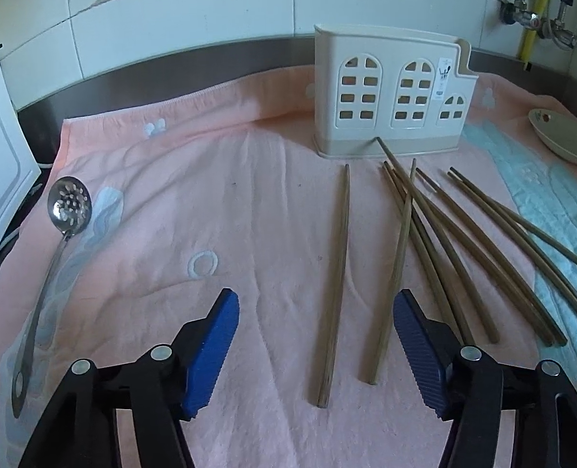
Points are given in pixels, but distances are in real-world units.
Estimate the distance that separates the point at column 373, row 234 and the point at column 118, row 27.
43.0 cm
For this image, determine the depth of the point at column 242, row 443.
13.8 cm
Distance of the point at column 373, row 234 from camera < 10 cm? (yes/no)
No
